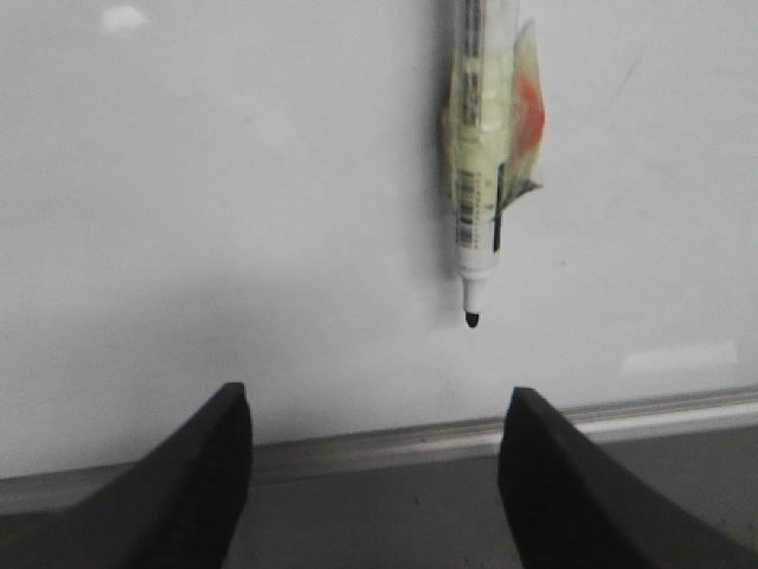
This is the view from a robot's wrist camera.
**Question:** How far does the camera sit from the marker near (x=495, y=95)? (in centimeters)
**Answer:** ~14.9 cm

**Question:** is the marker more right than the gripper fingers
Yes or no?
**Answer:** Yes

**Question:** how much up/down does the arm need to go, in the end effector's frame, to face the marker straight on
(in centimeters)
**Answer:** 5.9 cm up

